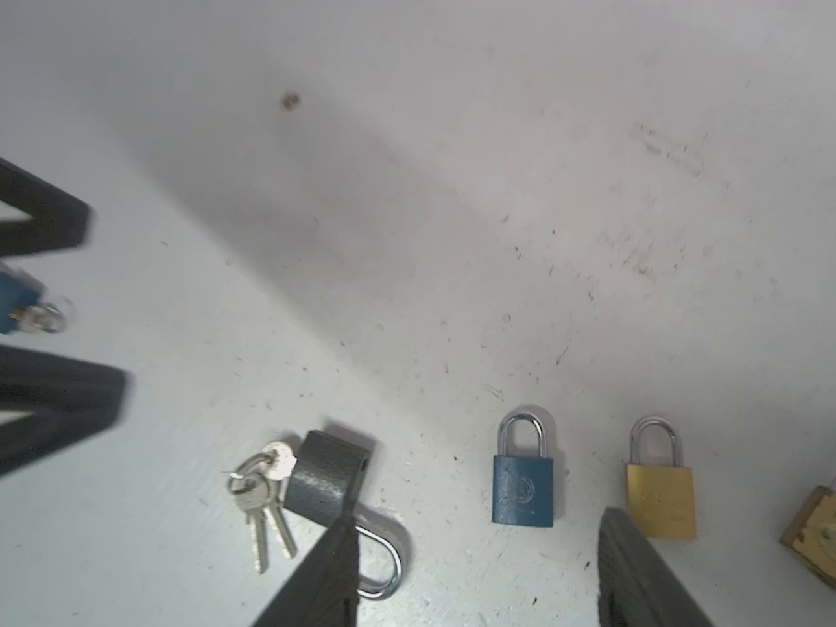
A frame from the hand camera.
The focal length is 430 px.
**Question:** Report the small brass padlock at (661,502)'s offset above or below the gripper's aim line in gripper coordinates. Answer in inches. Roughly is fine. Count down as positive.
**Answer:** 2

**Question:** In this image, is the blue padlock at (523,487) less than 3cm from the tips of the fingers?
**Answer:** no

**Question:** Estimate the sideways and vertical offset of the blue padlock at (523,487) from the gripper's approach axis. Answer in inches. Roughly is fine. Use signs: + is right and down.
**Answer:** 1, 2

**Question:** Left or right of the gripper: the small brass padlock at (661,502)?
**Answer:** right

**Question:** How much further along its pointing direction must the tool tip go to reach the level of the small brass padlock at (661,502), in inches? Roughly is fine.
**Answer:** 2

